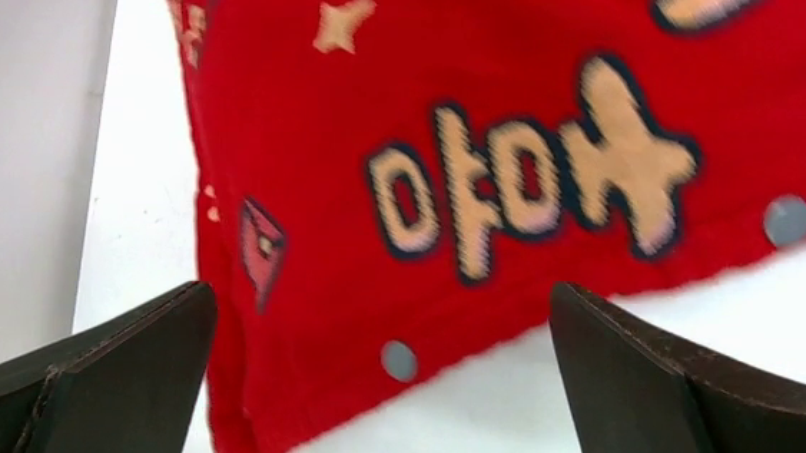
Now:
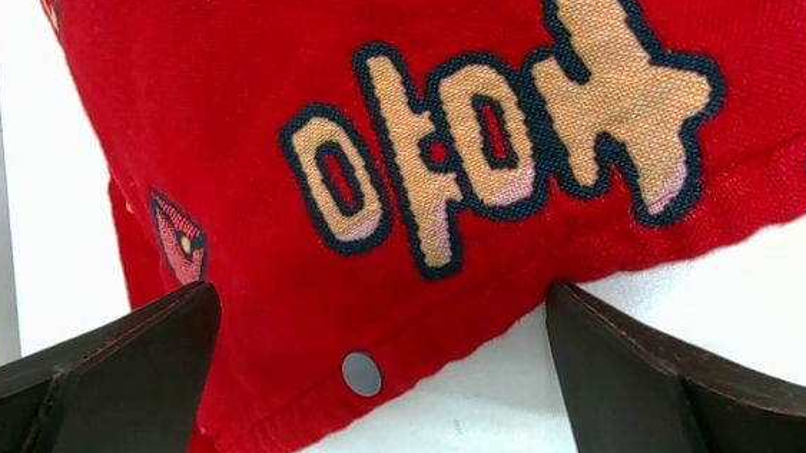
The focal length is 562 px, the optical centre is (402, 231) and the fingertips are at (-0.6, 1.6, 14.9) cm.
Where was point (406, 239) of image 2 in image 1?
[451, 251]
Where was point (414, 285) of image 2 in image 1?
[452, 288]
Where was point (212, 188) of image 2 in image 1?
[300, 199]
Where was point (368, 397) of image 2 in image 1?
[401, 381]
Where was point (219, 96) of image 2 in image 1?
[320, 128]
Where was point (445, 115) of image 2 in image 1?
[494, 159]
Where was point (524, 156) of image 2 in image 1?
[551, 196]
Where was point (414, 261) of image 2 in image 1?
[454, 269]
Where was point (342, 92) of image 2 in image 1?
[417, 135]
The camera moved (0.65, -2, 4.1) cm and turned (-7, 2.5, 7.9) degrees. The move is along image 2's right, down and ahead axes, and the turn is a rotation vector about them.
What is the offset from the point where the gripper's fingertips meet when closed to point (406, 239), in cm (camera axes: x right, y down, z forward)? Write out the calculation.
In image 1: (451, 251)
Lens distortion: small
With the camera's turn undone = (451, 251) rotated by (7, -2.5, -7.9) degrees = (424, 177)
Parallax in y = 177 − 239 = -62 px
Pixels from centre = 177 − 231 = -54 px
Depth = (focal length × move down − pixels from centre × move ahead) ÷ parallax = (562 × (-2) − (-54) × 4.1) ÷ (-62) = (-1124 − (-221.4)) ÷ (-62) = -902.6 ÷ (-62) = 14.6 cm
Right of the camera = (x − centre x) × depth ÷ focal length = (406 − 402) × 14.6 ÷ 562 = 0.1 cm
Down from the camera = (y − centre y) × depth ÷ focal length = (239 − 231) × 14.6 ÷ 562 = 0.2 cm
From the fingertips = (right, down, depth) − fingertips = (0.1, 0.2, 14.6) − (-0.6, 1.6, 14.9) = (0.7, -1.4, -0.3) cm
Would the fingertips close on that exact spot? maybe
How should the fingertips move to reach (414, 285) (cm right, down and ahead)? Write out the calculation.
In image 1: (452, 288)
Lens distortion: small
With the camera's turn undone = (452, 288) rotated by (7, -2.5, -7.9) degrees = (430, 214)
Parallax in y = 214 − 285 = -71 px
Pixels from centre = 214 − 231 = -17 px
Depth = (focal length × move down − pixels from centre × move ahead) ÷ parallax = (562 × (-2) − (-17) × 4.1) ÷ (-71) = (-1124 − (-69.7)) ÷ (-71) = -1054.3 ÷ (-71) = 14.8 cm
Right of the camera = (x − centre x) × depth ÷ focal length = (414 − 402) × 14.8 ÷ 562 = 0.3 cm
Down from the camera = (y − centre y) × depth ÷ focal length = (285 − 231) × 14.8 ÷ 562 = 1.4 cm
From the fingertips = (right, down, depth) − fingertips = (0.3, 1.4, 14.8) − (-0.6, 1.6, 14.9) = (0.9, -0.2, -0.1) cm
Would the fingertips close on that exact spot? yes
